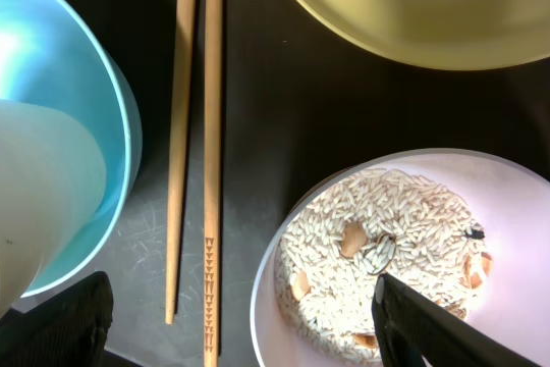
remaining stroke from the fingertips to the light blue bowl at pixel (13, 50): 8 cm
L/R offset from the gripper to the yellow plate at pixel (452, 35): Right 9 cm
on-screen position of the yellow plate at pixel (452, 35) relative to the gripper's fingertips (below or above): Above
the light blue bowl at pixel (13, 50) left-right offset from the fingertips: Left 10 cm
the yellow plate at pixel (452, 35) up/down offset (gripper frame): Up 7 cm
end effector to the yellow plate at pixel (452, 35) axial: 7 cm
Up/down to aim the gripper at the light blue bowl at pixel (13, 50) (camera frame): Up
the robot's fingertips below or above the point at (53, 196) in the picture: Below
